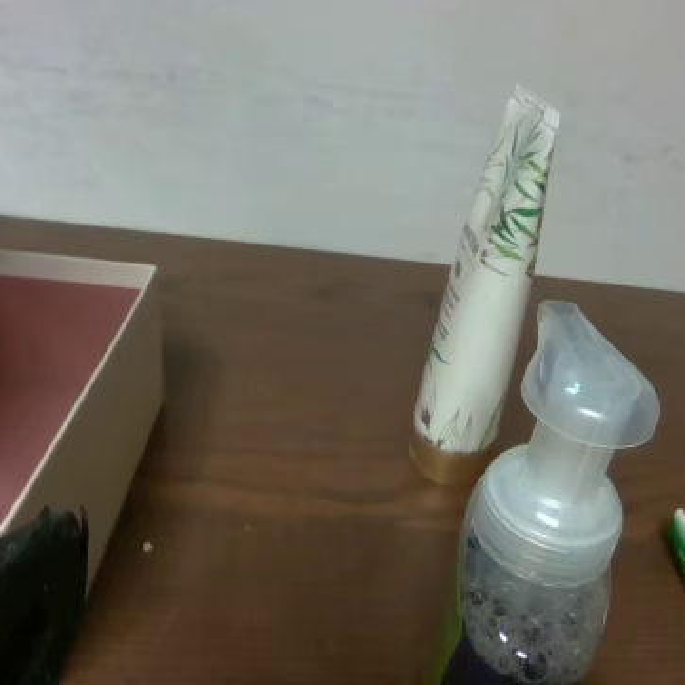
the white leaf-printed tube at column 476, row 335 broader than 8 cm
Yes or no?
no
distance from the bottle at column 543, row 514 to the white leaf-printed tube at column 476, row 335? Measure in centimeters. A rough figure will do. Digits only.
15
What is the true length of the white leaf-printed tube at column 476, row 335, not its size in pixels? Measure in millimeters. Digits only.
207
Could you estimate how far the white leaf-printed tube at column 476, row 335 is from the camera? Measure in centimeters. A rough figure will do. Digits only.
30
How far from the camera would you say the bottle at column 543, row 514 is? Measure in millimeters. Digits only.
166
